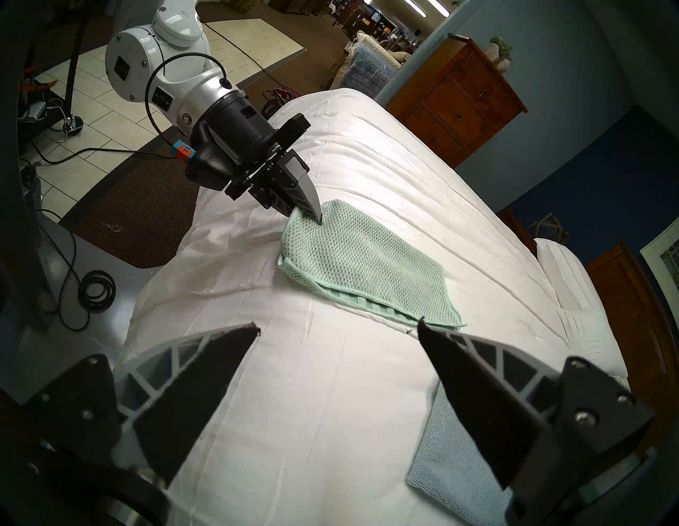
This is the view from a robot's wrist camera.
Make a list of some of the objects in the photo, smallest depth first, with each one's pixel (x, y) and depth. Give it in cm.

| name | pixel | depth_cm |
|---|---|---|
| blue-gray towel | [447, 465] | 20.2 |
| brown rug | [140, 214] | 93.3 |
| white pillow | [573, 287] | 113.0 |
| wooden dresser | [457, 100] | 151.2 |
| wooden dresser | [298, 7] | 431.6 |

